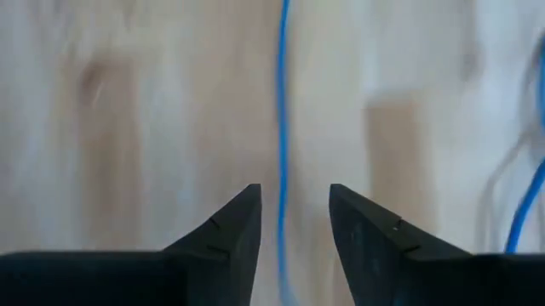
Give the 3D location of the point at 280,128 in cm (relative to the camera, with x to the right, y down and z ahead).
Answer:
(0.4, -1.1, 13.1)

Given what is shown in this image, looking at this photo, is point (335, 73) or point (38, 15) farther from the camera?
point (335, 73)

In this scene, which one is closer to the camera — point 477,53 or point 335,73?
point 335,73

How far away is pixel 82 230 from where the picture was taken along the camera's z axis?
11.1 cm

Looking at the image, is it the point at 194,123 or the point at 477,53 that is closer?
the point at 194,123

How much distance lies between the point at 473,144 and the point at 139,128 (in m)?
0.18

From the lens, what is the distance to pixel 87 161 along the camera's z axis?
0.11 meters

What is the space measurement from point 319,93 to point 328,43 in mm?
25

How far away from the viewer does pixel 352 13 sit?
136 mm

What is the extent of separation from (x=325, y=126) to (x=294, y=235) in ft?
0.19

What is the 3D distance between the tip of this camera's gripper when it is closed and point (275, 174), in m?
0.03

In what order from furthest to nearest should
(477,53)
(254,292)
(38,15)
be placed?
(477,53), (254,292), (38,15)

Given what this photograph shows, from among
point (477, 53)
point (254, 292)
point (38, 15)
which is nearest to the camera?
point (38, 15)

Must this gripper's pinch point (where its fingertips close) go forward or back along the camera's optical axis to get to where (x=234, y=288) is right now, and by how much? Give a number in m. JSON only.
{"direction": "back", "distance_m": 0.049}

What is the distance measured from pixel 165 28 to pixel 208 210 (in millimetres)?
81

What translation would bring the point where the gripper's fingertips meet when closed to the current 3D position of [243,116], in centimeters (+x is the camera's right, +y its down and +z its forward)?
(-2.4, -3.5, 1.7)

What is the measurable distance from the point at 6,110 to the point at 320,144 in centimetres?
12.9

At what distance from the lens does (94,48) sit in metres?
0.11

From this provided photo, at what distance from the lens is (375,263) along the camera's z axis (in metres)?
0.07

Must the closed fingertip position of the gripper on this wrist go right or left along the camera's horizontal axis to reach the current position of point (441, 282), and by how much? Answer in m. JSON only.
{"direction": "right", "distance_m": 0.019}

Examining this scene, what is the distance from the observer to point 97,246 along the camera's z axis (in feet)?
0.37

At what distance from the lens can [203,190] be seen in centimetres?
12.4

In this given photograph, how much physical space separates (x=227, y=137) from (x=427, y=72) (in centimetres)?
11.6

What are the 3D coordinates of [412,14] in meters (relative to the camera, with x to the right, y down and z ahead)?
(0.076, -0.074, 0.146)

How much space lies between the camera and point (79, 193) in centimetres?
11.0

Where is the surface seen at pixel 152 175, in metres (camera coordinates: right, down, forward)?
(-0.051, 0.010, 0.117)

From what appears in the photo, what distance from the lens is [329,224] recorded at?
0.465 ft
